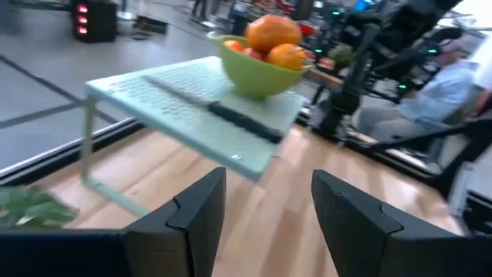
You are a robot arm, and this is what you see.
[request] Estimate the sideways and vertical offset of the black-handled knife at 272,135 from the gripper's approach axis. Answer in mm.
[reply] 20 mm right, then 45 mm down
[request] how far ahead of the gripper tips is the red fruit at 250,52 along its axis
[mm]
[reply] ~310 mm
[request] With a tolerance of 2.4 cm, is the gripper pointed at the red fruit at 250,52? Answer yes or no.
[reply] No
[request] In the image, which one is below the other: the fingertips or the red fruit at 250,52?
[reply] The fingertips
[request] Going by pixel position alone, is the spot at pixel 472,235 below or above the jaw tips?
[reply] Below
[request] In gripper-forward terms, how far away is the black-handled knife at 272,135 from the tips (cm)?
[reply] ~20.0 cm
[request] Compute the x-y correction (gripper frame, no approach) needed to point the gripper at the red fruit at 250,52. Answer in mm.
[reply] 8 mm left, then 52 mm up
